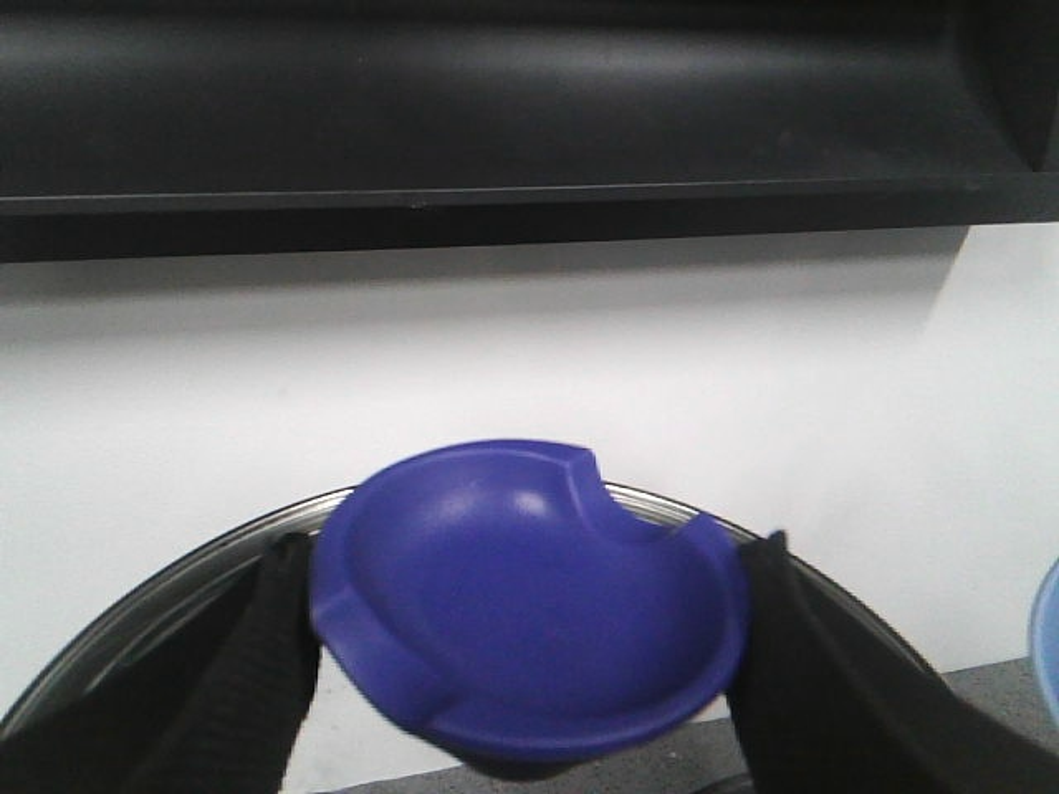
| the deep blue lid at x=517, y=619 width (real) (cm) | 5.3 |
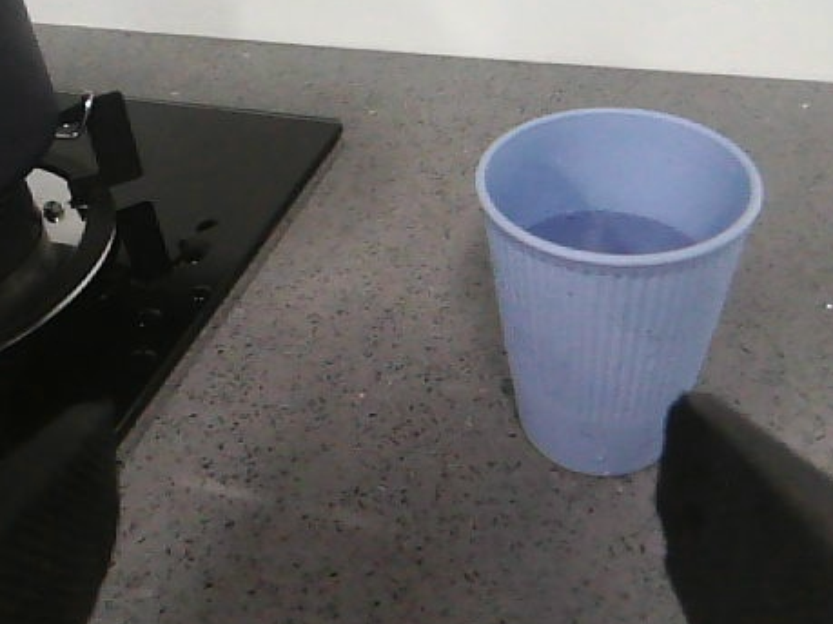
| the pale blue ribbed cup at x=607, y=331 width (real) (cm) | 7.2 |
